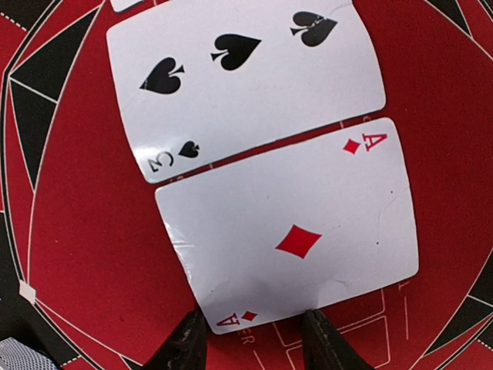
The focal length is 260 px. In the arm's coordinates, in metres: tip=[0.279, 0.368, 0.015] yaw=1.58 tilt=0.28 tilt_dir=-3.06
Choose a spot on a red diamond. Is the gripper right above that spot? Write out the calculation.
Red diamond: pixel (298, 242)
Spot straight below the gripper: (254, 323)
Offset right in the image ≈ 0.015 m
Offset up in the image ≈ 0.035 m
Image right, in the arm's axes = (cos(yaw), sin(yaw)) = (cos(1.58), sin(1.58)) = (-0.009, 1.000)
Image up, in the arm's axes = (-sin(yaw), cos(yaw)) = (-1.000, -0.009)
Move = offset right * image right + offset up * image up = 0.015 * (-0.009, 1.000) + 0.035 * (-1.000, -0.009) = (-0.035, 0.015) m
Target = tip + move = (0.279, 0.368) + (-0.035, 0.015) = (0.244, 0.383) m
Length of the move = sqrt((-0.035)^2 + 0.015^2) = 0.038 m
Lined up (within 0.02 m)? 0.038 >= 0.02, so no
